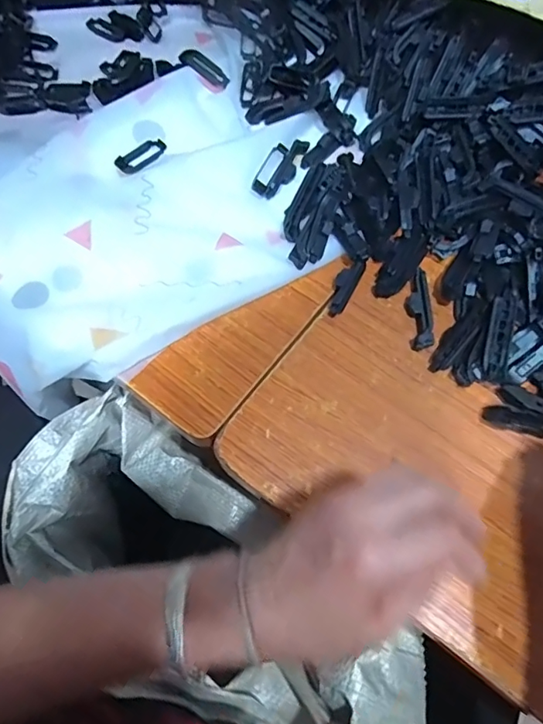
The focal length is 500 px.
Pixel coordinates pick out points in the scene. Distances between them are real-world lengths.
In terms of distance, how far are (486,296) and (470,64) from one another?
0.22 metres

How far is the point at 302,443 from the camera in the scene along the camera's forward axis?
0.40 metres

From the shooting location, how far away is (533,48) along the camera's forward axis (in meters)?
0.44

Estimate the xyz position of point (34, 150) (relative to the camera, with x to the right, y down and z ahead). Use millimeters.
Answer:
(-226, -201, 479)

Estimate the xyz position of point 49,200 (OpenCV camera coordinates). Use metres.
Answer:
(-0.202, -0.146, 0.456)

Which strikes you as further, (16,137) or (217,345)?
(16,137)

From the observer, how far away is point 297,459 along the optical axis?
393 millimetres

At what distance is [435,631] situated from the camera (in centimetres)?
34.5

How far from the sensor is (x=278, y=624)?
0.26m

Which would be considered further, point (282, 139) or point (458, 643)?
point (282, 139)

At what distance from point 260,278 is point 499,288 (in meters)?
0.20

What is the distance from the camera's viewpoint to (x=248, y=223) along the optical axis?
1.538ft

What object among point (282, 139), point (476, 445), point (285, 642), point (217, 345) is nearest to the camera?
point (285, 642)

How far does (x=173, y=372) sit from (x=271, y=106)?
311mm

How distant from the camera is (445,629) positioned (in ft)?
1.13

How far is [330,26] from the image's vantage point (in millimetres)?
539

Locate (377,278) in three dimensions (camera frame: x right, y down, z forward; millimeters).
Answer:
(96, -75, 452)

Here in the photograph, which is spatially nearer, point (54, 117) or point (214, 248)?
point (214, 248)

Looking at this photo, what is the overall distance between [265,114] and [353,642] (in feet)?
1.59

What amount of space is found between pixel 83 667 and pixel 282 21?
61.6 centimetres

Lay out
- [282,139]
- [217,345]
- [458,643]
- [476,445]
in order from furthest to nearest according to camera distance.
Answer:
[282,139] > [217,345] > [476,445] > [458,643]

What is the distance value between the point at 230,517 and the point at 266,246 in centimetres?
24.8

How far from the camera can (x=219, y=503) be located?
46.2cm
